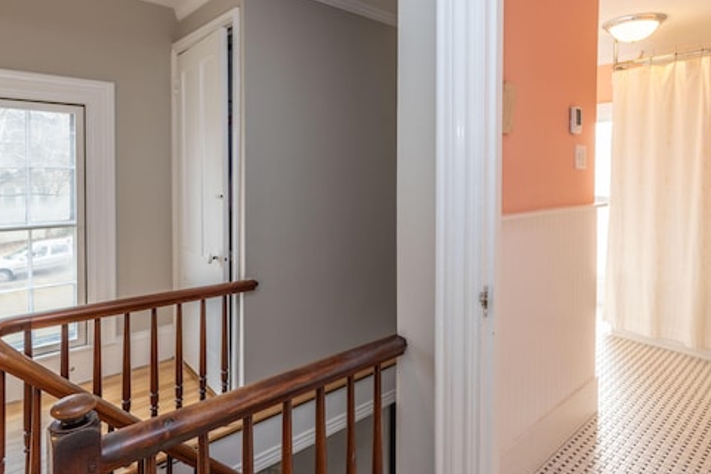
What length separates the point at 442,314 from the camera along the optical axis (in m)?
1.30

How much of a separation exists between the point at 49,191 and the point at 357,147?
1.82 metres

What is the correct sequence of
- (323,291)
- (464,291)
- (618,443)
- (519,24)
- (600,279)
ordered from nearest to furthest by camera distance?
1. (464,291)
2. (519,24)
3. (618,443)
4. (323,291)
5. (600,279)

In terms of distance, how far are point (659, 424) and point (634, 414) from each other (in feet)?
0.42

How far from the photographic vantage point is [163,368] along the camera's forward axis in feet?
9.88

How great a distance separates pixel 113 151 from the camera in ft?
9.19

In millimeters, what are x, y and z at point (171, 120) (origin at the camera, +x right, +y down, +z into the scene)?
(-1203, -762, 3015)

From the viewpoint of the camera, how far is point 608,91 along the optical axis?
13.1 feet

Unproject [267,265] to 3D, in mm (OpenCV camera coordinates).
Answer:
(-473, 152, 2515)

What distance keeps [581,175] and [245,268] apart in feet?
5.78

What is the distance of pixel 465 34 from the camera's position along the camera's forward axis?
47.6 inches

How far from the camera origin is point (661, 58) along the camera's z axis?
3240 mm

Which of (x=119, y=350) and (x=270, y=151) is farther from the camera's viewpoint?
(x=119, y=350)

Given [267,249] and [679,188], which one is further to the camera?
[679,188]

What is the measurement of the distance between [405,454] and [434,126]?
1004 mm

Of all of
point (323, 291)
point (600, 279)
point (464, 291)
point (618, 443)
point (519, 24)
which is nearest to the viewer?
point (464, 291)

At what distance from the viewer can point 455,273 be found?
1.28m

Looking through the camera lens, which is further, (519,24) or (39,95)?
(39,95)

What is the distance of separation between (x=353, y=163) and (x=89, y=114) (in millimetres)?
1580

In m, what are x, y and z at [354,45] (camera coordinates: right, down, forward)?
(0.00, -1.18, 2.80)

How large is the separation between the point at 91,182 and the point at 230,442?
169cm

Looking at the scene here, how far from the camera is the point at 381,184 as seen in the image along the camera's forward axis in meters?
3.08

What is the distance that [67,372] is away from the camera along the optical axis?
1.93 metres
